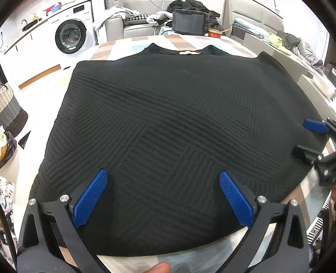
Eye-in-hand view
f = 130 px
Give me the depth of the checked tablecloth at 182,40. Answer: 0.472 meters.
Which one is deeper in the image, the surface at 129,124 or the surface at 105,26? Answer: The surface at 105,26.
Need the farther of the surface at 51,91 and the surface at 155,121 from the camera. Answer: The surface at 51,91.
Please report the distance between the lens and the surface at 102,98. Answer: 0.180 meters.
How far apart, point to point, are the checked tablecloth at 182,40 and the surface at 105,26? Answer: 1.378 meters.
